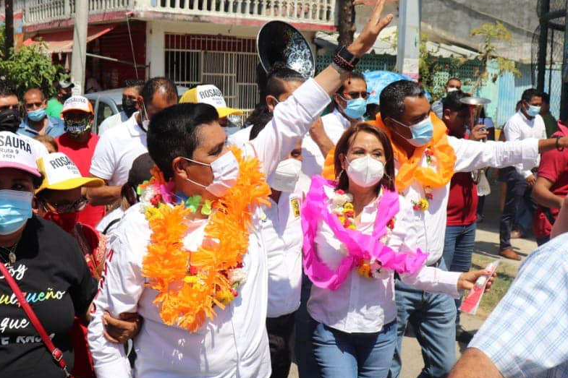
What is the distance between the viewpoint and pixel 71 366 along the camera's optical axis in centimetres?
293

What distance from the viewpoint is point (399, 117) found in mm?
4557

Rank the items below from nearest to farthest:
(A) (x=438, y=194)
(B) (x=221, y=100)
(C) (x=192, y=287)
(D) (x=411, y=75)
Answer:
(C) (x=192, y=287) → (A) (x=438, y=194) → (B) (x=221, y=100) → (D) (x=411, y=75)

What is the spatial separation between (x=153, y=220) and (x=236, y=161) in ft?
1.30

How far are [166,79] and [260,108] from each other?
4.59 ft

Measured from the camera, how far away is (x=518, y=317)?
2.10 m

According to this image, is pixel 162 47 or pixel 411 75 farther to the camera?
pixel 162 47

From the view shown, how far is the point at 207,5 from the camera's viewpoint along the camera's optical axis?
20328 mm

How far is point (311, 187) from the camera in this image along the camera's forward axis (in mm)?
3960

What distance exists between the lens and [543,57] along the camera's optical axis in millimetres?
12256

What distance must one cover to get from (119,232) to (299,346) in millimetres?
1522

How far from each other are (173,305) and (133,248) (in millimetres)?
251

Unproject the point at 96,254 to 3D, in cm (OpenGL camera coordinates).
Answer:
(-89, -31, -359)

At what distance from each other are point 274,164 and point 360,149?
0.76 m

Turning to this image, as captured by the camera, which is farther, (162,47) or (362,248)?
(162,47)

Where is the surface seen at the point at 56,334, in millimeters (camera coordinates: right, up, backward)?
(-852, -543, -2831)

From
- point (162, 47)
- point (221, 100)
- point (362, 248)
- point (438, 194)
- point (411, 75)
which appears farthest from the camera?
point (162, 47)

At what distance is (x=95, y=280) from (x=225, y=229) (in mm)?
687

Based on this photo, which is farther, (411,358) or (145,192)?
(411,358)

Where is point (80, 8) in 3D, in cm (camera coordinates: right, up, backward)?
(-370, 329, -1383)

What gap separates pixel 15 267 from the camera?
9.06 ft

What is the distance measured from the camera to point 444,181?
171 inches

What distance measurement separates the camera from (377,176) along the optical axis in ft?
12.4
